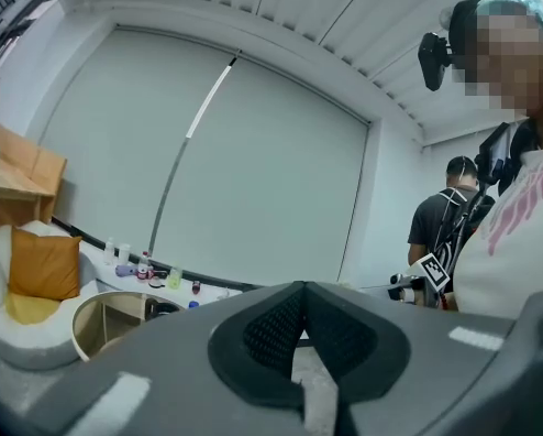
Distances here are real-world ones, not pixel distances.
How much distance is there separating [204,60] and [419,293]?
2.18 m

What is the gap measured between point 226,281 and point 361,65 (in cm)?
259.0

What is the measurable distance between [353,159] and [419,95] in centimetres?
124.4

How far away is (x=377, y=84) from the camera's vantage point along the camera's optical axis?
1.36 m

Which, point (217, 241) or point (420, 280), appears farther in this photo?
point (217, 241)

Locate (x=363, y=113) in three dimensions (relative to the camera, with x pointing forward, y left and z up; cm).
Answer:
(160.7, -109.3, 128.4)

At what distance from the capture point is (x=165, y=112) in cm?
119.4

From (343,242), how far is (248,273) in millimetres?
1008

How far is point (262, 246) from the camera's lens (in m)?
1.44

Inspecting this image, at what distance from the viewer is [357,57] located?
1154 mm

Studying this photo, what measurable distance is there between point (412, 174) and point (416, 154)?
0.37 meters

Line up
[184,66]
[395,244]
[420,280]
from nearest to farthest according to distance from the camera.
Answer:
[420,280] < [184,66] < [395,244]

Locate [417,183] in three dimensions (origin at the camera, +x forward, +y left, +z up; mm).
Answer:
(1740, -2010, 458)

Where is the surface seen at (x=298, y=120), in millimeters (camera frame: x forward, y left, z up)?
(1474, -243, 969)

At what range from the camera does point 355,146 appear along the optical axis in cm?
166.7

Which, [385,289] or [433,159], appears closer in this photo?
[385,289]

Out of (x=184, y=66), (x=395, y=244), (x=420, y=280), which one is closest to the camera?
(x=420, y=280)

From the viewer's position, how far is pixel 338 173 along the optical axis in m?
1.61

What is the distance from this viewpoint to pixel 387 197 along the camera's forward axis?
1562 millimetres

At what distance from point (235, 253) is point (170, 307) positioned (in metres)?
0.81

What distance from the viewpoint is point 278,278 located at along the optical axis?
4.869 feet

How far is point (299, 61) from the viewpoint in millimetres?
1253
